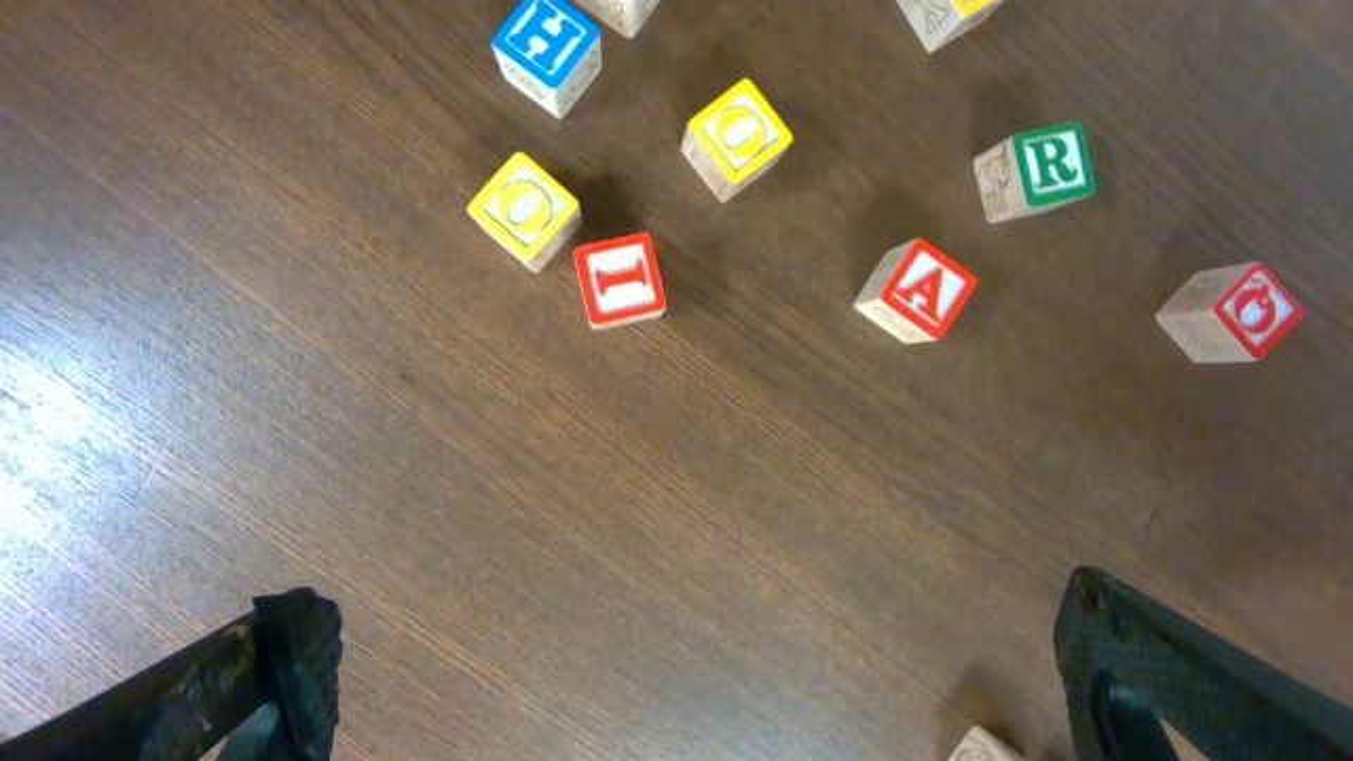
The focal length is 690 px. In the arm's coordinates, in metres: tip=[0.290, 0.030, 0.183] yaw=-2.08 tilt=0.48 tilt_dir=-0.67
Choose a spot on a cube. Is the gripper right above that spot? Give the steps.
Cube: pixel (734, 144)
Spot straight below the gripper: (636, 472)
Gap right in the image ~ 0.035 m
Gap up in the image ~ 0.127 m
Image right, in the arm's axes = (cos(yaw), sin(yaw)) = (cos(-2.08), sin(-2.08)) = (-0.487, -0.873)
Image up, in the arm's axes = (-sin(yaw), cos(yaw)) = (0.873, -0.487)
Move = gap right * image right + gap up * image up = 0.035 * (-0.487, -0.873) + 0.127 * (0.873, -0.487) = (0.094, -0.092) m
Target = tip + move = (0.290, 0.030) + (0.094, -0.092) = (0.384, -0.062) m
Length of the move = sqrt(0.094**2 + (-0.092)**2) = 0.132 m
Lined up (within 0.02 m)? 0.132 >= 0.02, so no
